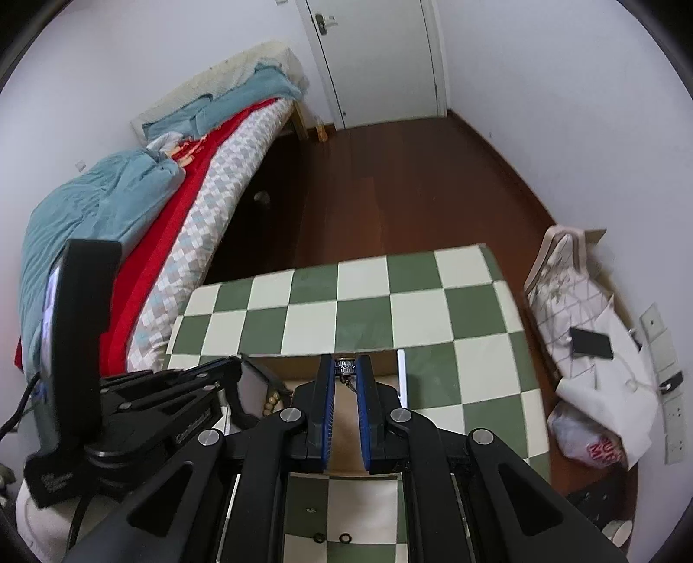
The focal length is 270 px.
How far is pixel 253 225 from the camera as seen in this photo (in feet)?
4.297

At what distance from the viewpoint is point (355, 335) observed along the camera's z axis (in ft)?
1.118

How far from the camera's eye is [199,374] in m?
0.162

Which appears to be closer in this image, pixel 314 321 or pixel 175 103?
pixel 314 321

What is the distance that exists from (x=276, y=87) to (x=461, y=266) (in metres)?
1.694

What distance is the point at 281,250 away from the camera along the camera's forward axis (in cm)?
113.7

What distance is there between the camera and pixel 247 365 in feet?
0.683

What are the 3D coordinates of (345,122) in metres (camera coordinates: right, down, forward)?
(0.005, -1.378, 1.831)

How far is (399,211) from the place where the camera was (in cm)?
111.9

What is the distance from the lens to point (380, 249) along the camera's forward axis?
39.89 inches

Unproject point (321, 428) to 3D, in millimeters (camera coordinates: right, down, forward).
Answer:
(-7, 39, 71)

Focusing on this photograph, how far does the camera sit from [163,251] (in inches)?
21.02

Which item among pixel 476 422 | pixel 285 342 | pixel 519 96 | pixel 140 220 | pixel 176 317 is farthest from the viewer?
pixel 519 96

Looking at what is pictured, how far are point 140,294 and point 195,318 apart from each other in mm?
178

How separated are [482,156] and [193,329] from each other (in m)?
1.641

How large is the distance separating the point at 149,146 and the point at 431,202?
6.077 feet

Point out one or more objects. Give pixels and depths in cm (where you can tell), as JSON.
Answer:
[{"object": "dark wooden floor", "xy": [390, 181], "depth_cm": 128.0}, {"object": "white quilted bag", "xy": [576, 312]}, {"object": "black phone", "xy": [590, 343]}]

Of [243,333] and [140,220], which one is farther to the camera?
[140,220]
